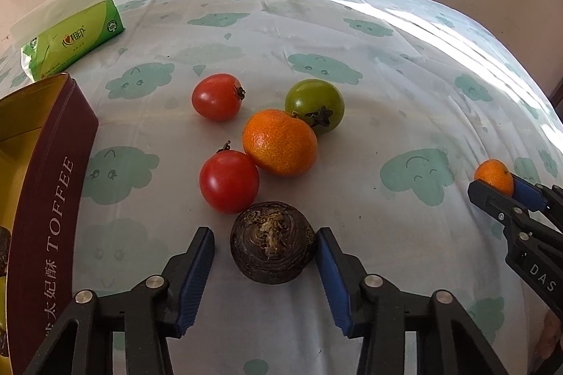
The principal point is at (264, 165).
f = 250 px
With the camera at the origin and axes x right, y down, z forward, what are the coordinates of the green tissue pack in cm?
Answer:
(-20.9, -17.3, 19.0)
